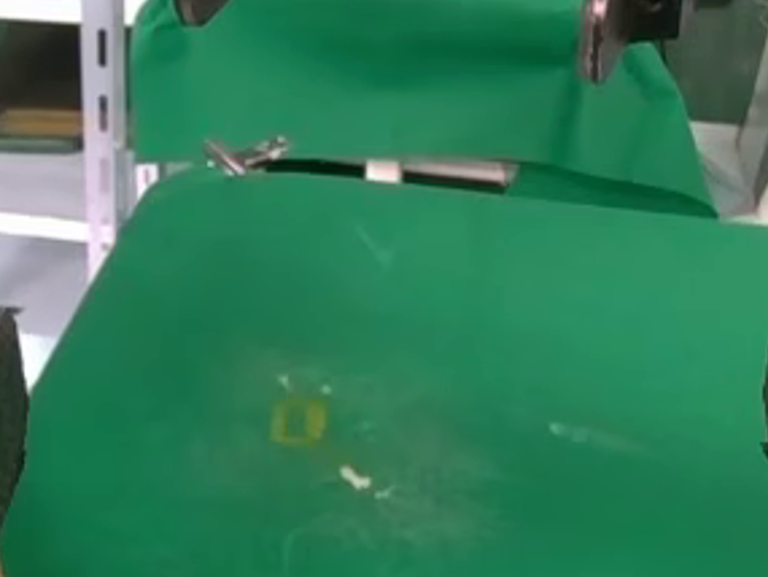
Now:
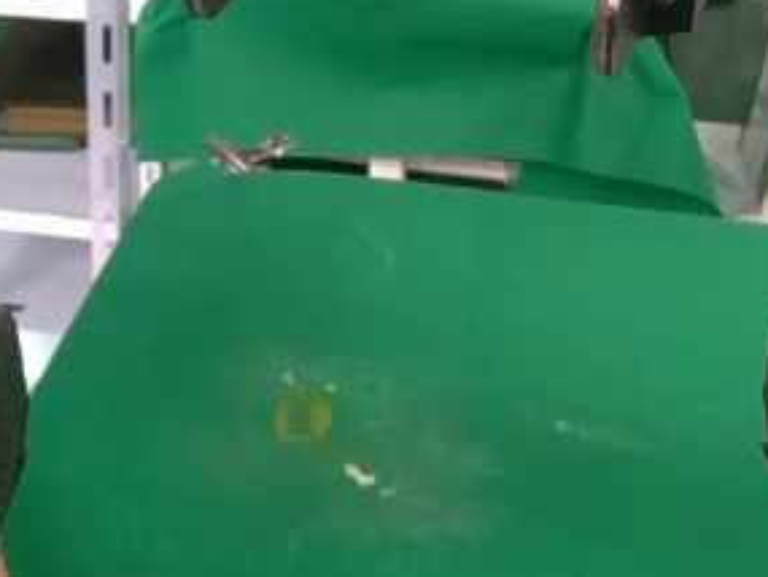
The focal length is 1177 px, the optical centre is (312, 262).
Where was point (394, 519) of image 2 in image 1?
[389, 521]
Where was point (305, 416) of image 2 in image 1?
[301, 418]
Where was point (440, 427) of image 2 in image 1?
[435, 429]
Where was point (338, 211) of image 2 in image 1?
[334, 213]
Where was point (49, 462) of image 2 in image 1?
[46, 464]
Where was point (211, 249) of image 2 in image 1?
[207, 252]
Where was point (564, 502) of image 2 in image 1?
[559, 504]
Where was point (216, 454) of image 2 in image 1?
[212, 457]
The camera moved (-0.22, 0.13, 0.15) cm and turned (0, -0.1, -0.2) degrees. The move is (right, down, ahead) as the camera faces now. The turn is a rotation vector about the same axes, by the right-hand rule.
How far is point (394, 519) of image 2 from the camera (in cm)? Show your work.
Same point in image 1: (389, 521)
Lens distortion: small
With the camera's turn undone = (389, 521) rotated by (0, 0.1, 0.2) degrees = (390, 521)
Shift in x = 390 - 394 = -4 px, too small to triangulate
Depth ≈ 63.0 cm
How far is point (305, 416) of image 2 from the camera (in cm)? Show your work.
Same point in image 1: (301, 418)
Lens distortion: small
With the camera's turn undone = (301, 418) rotated by (0, 0.1, 0.2) degrees = (303, 418)
Shift in x = 303 - 305 = -2 px, too small to triangulate
Depth ≈ 69.1 cm
